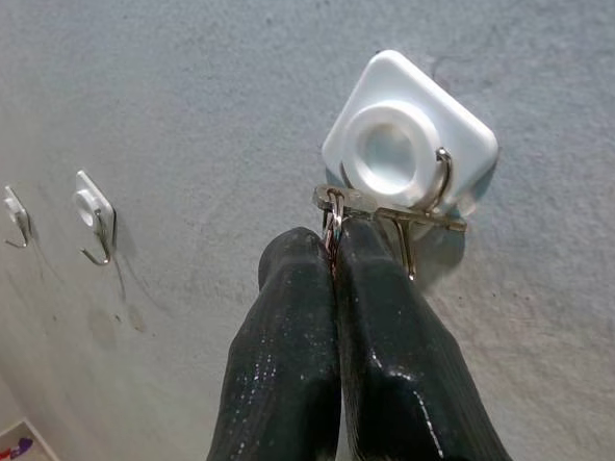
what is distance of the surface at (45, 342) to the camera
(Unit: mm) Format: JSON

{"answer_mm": 594}

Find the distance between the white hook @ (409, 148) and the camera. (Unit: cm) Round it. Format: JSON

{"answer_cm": 11}

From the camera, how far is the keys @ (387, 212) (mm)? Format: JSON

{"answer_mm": 119}

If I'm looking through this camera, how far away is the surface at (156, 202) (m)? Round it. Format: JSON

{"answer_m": 0.23}

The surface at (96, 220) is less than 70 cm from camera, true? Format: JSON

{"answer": true}

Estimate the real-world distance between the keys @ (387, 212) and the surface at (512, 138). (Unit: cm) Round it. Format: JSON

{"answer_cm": 4}

